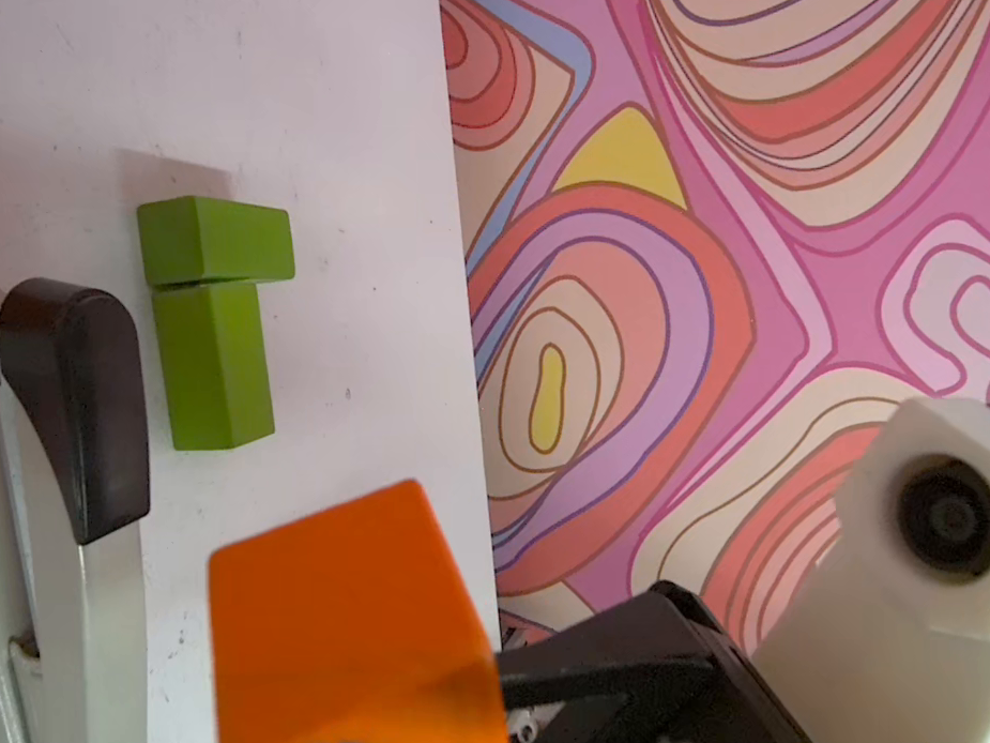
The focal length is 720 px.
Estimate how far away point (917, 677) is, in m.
0.146
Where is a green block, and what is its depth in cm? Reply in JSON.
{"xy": [211, 241], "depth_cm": 27.6}
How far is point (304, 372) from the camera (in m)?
0.375
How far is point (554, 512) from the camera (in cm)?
66.3
